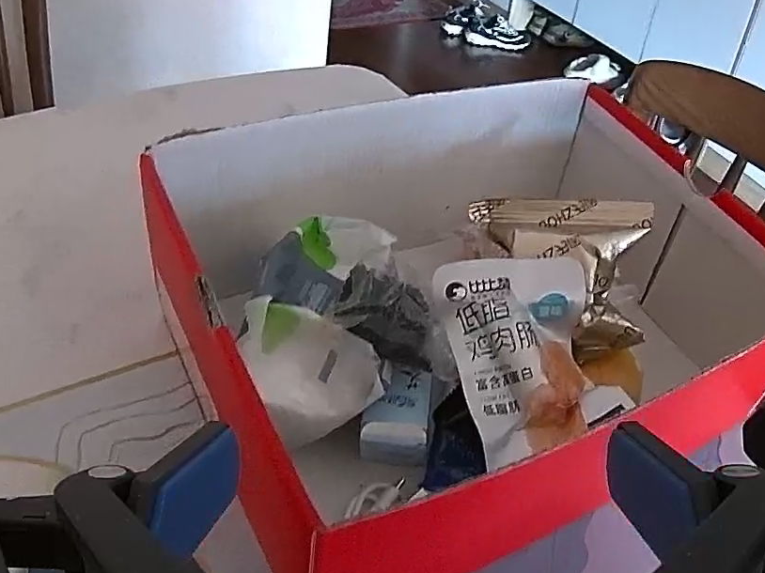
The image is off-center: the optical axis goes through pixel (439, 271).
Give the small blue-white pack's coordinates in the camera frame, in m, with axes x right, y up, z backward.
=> (-0.011, -0.070, -0.307)
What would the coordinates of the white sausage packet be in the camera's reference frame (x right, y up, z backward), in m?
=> (0.036, -0.042, -0.303)
